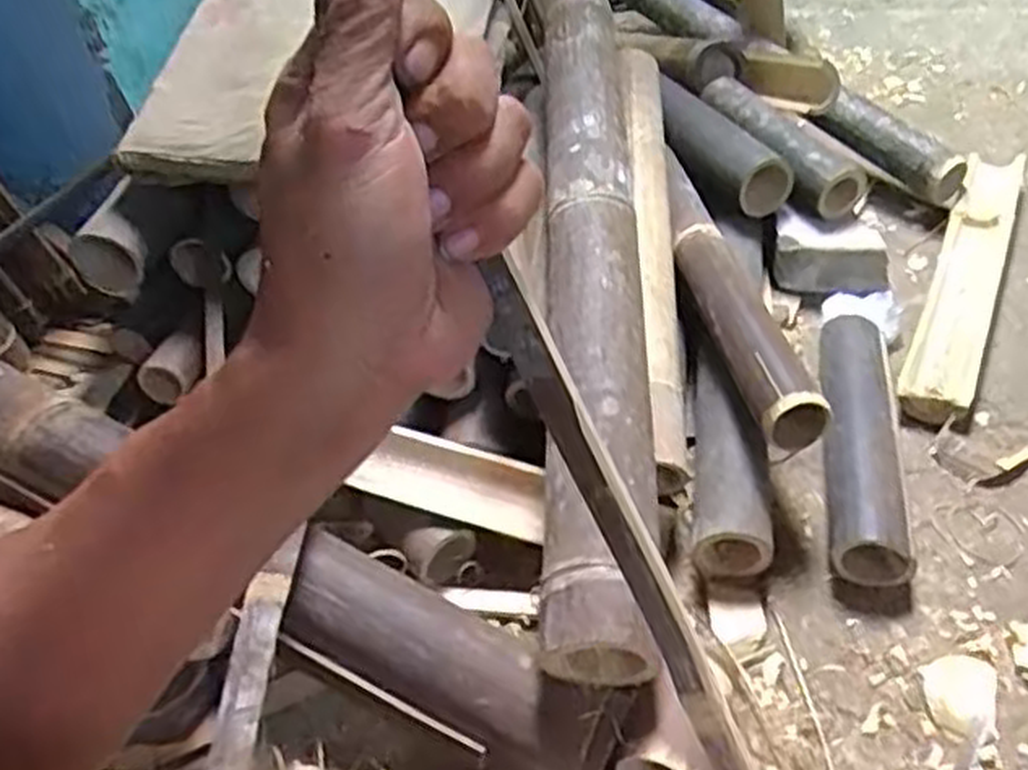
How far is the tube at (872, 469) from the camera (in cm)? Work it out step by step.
Endpoints: (843, 314), (876, 589)
Actual size ≈ 25.3 cm
Apparent size = √((876 − 843)² + (589 − 314)²) = 277 px
Focal length ≈ 920 px
Depth = focal length × actual size / apparent size = 920 × 25.3 / 277 = 84.0 cm
